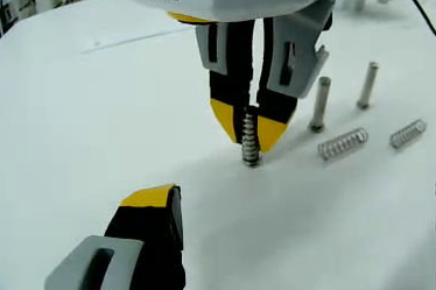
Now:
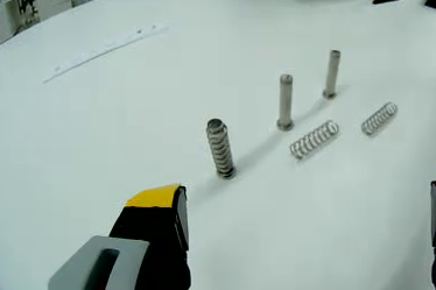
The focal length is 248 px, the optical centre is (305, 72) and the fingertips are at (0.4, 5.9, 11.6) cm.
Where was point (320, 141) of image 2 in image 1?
[348, 146]
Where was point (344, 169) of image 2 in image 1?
[368, 175]
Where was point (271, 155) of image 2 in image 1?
[299, 153]
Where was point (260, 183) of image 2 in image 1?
[285, 178]
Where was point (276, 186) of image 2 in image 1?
[300, 182]
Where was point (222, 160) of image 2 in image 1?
[249, 147]
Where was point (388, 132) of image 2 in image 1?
[415, 148]
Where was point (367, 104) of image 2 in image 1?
[398, 118]
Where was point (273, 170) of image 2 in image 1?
[299, 168]
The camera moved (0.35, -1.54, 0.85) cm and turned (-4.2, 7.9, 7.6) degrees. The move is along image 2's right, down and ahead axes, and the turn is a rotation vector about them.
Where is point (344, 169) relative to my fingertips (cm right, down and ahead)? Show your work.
Match in image 1: (368, 175)
Lens distortion: too large to triangulate
Depth ≈ 21.0 cm
Right of the camera ≈ 3.6 cm
Down from the camera ≈ 8.8 cm
From the fingertips = (right, down, depth) - fingertips = (3.6, 8.8, 21.0) - (0.4, 5.9, 11.6) = (3.2, 2.9, 9.4) cm
Between the fingers? no
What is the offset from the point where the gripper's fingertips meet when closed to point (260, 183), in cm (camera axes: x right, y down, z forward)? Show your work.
Match in image 1: (285, 178)
Lens distortion: too large to triangulate
Depth ≈ 19.2 cm
Right of the camera ≈ -3.8 cm
Down from the camera ≈ 9.4 cm
From the fingertips = (right, down, depth) - fingertips = (-3.8, 9.4, 19.2) - (0.4, 5.9, 11.6) = (-4.2, 3.5, 7.6) cm
Between the fingers? no
